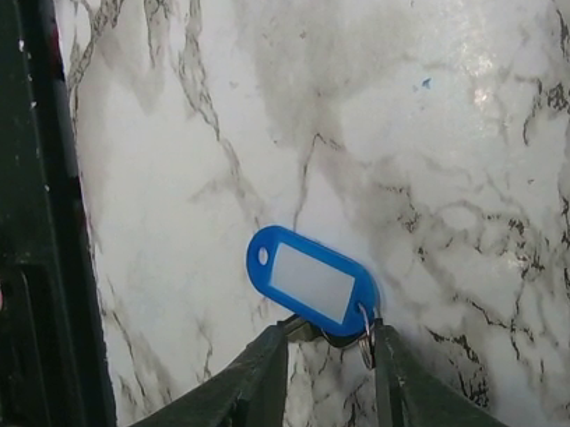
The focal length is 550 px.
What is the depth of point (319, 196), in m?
0.160
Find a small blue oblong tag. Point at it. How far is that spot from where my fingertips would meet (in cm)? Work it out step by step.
Where the fingertips would meet: pixel (330, 339), depth ~ 14.9 cm
Small blue oblong tag: pixel (301, 274), depth ~ 16.3 cm
Ahead = object depth - fingertip depth = 16.3 - 14.9 = 1.4 cm
Right of the fingertips ~ -0.9 cm
Down from the fingertips ~ -1.7 cm
Distance = sqrt(ahead**2 + right**2 + down**2) = sqrt(1.4**2 + (-0.9)**2 + (-1.7)**2) = 2.4 cm
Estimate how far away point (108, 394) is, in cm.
24.1
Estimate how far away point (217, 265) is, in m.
0.186
